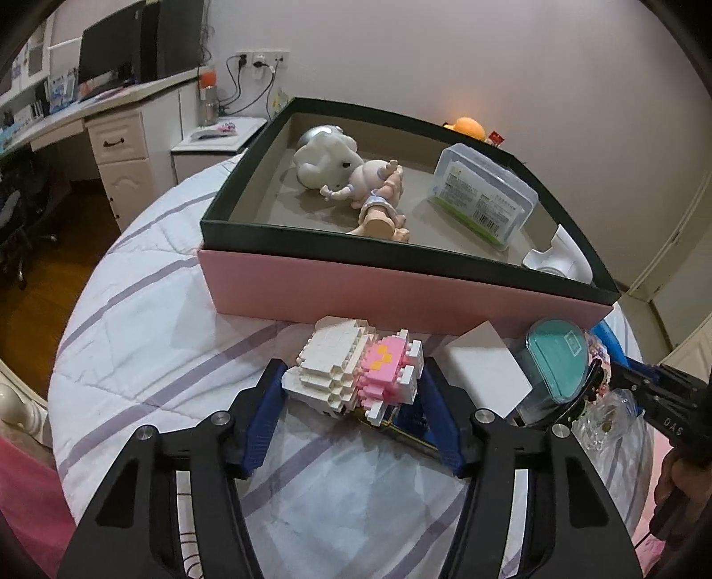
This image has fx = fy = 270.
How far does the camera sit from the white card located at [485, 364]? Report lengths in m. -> 0.124
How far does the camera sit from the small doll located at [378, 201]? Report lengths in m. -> 0.158
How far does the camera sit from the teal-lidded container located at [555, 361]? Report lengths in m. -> 0.122
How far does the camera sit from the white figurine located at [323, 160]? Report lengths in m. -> 0.183
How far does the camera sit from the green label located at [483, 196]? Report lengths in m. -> 0.195
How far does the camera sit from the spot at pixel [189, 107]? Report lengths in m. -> 0.803
